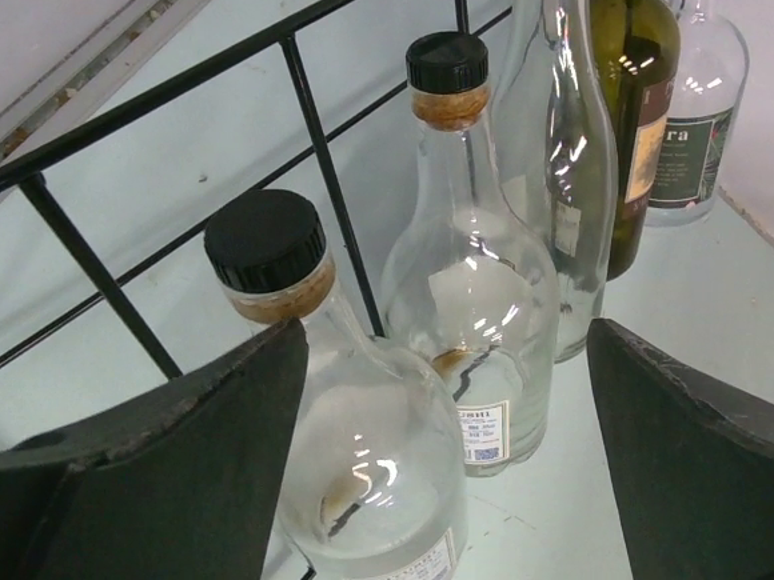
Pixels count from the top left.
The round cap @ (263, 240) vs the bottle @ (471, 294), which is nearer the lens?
round cap
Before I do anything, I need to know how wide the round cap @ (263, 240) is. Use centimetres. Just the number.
2.7
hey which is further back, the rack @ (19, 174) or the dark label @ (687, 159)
dark label
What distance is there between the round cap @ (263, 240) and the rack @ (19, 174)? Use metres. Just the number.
0.059
